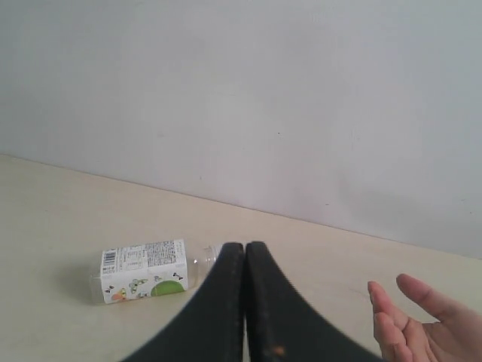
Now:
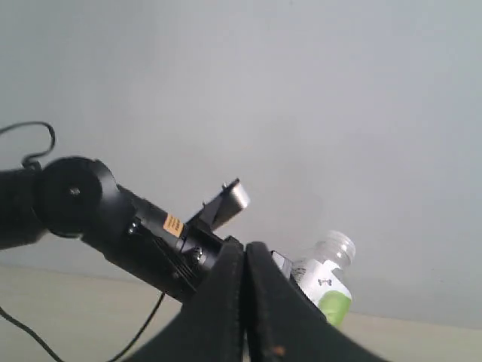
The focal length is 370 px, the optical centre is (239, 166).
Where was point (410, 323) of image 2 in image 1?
[419, 253]
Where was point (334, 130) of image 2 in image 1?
[375, 30]
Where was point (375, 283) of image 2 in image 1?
[389, 210]
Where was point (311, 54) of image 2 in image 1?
out of view
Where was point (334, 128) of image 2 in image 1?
[375, 28]
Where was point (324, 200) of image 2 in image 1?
[348, 116]
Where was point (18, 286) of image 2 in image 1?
[12, 180]
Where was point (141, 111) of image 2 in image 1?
out of view
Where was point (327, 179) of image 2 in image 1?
[356, 92]
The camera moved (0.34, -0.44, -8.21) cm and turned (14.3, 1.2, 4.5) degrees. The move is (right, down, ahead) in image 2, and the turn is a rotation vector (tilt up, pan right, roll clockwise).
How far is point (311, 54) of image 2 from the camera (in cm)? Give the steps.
Match in image 1: out of view, so can't triangulate
Depth by eye ≈ 58.4 cm
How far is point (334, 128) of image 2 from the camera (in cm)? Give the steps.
Match in image 1: (375, 28)
Lens distortion: small
Without the rotation = (375, 28) rotated by (-14.3, -1.2, -4.5) degrees = (351, 118)
Disparity in x = 351 - 334 = 17 px
Pixels from centre = 351 - 239 = 112 px
Depth = (focal length × move right - pixels from centre × move ahead) / disparity = (370 × 0.34 - 112 × (-8.21)) / 17 = (125.8 - (-919.52)) / 17 = 1045.32 / 17 = 61.5 cm
